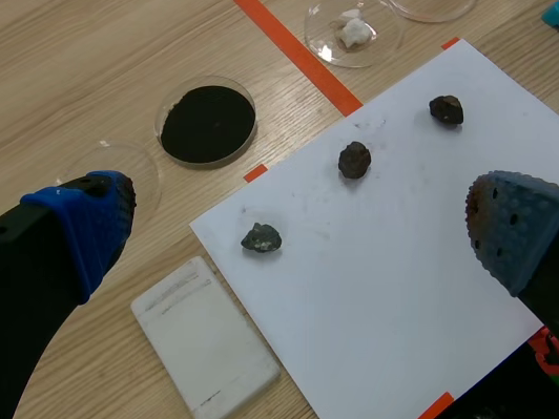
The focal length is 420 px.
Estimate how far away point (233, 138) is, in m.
0.352
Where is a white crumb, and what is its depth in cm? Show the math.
Pixel: (354, 34)
Opposite edges: (344, 42), (366, 24)
Size in the image = √((366 − 344)² + (42 − 24)²) = 28 px
True size ≈ 2.6 cm
Depth = focal length × true size / size in the image = 420 × 2.6 / 28 = 39.0 cm
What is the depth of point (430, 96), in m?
0.356
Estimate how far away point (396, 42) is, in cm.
38.2
